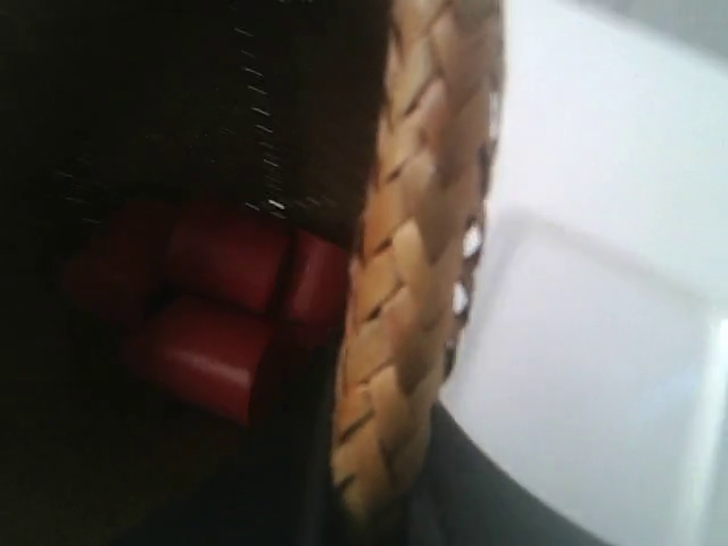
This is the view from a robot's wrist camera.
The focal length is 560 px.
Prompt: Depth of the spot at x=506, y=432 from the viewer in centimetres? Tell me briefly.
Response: Close to 36.5 cm.

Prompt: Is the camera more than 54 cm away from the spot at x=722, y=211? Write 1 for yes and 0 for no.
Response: 0

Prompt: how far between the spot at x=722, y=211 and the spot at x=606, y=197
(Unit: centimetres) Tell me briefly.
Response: That's roughly 8.7 cm.

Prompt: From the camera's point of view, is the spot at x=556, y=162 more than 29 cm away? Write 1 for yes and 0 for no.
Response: 1

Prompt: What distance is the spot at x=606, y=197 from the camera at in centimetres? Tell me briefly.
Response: About 43.1 cm.

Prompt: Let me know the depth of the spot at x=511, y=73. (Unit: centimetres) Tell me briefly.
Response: I'd say 47.3 cm.

